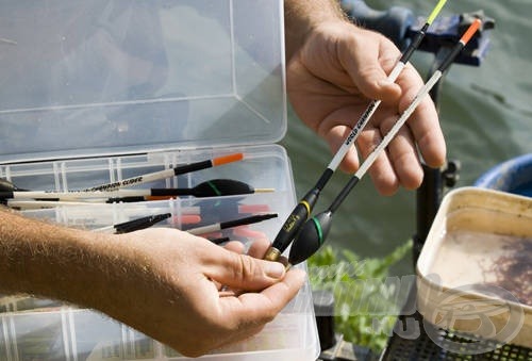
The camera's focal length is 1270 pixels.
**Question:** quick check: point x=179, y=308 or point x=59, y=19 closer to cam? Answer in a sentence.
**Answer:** Point x=179, y=308 and point x=59, y=19 differ in depth, and the closer of them is point x=179, y=308.

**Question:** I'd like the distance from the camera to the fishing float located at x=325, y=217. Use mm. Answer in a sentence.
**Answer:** The distance from the camera to the fishing float located at x=325, y=217 is 1051 mm.

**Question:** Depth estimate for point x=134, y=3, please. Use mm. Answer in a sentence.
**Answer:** From where the picture was taken, point x=134, y=3 is about 1183 mm away.

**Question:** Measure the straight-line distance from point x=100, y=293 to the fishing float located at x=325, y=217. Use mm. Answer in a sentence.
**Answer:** In the real scene, point x=100, y=293 and the fishing float located at x=325, y=217 are separated by 201 mm, point to point.

